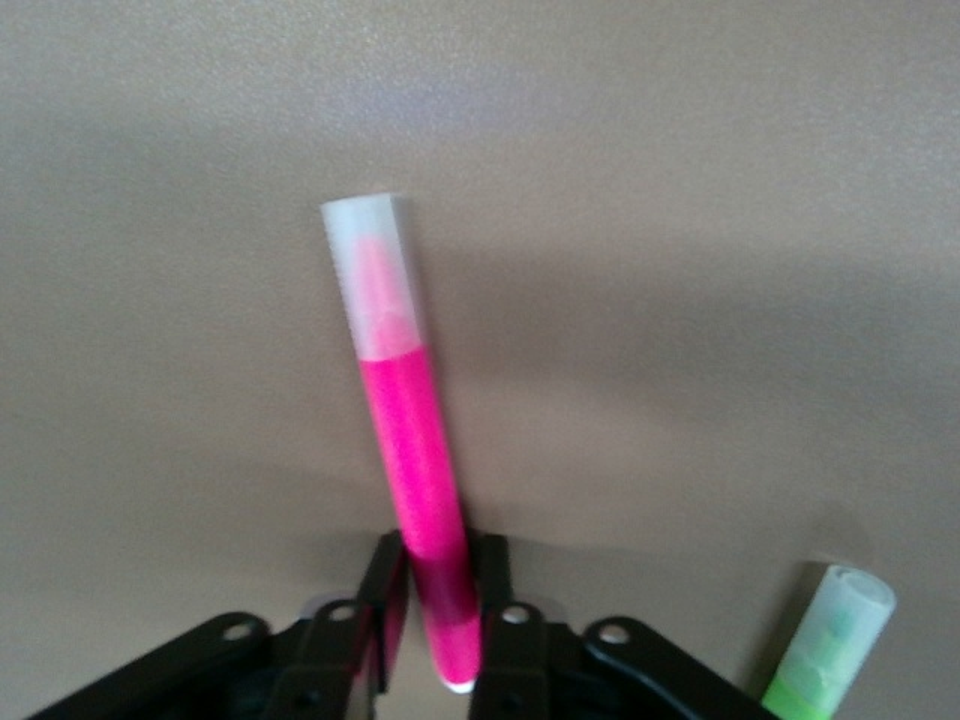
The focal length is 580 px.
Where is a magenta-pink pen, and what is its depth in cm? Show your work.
Pixel: (371, 263)
Endpoints: (381, 451), (444, 435)
Span in the image = sqrt((444 - 381)**2 + (451 - 435)**2) = 65 px
Real span ~ 1.5 cm
Depth = focal length * real span / span in the image = 580 * 1.5 / 65 = 13.4 cm
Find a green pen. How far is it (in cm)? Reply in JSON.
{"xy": [848, 614], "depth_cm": 14.7}
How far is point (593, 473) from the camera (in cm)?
14.8
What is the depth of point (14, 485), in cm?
16.4
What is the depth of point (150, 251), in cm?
14.0
